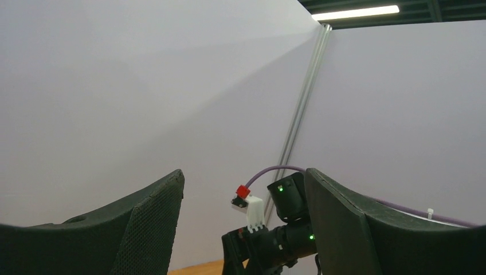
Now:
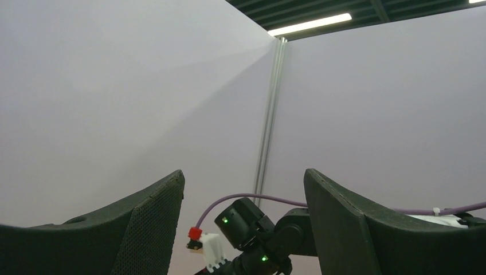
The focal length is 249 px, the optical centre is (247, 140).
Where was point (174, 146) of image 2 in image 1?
[204, 124]
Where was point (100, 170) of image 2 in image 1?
[131, 139]
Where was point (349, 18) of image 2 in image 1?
[398, 10]
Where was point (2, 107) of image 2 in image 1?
[50, 65]
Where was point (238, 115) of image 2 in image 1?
[270, 101]
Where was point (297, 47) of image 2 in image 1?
[340, 38]
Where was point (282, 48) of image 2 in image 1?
[325, 37]
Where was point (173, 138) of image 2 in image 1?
[204, 116]
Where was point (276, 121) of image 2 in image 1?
[307, 112]
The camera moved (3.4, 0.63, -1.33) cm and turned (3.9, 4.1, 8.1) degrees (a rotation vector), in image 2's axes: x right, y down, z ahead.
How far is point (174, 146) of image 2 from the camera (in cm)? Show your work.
In image 1: (204, 124)
Lens distortion: small
Corrected for the turn = (204, 124) rotated by (-3.9, -4.1, -8.1) degrees = (185, 148)
Shift in x = 185 - 174 = 11 px
Pixels from centre = 185 - 247 = -62 px
Depth = (focal length * move right - pixels from centre * move ahead) / shift = (249 * 3.4 - (-62) * (-1.33)) / 11 = (846.6 - 82.46) / 11 = 764.14 / 11 = 69.5 cm
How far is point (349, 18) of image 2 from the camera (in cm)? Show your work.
In image 1: (398, 10)
Lens distortion: small
Corrected for the turn = (398, 10) rotated by (-3.9, -4.1, -8.1) degrees = (353, 18)
Shift in x = 353 - 349 = 4 px, too small to triangulate
Depth by eye ~ 263.5 cm
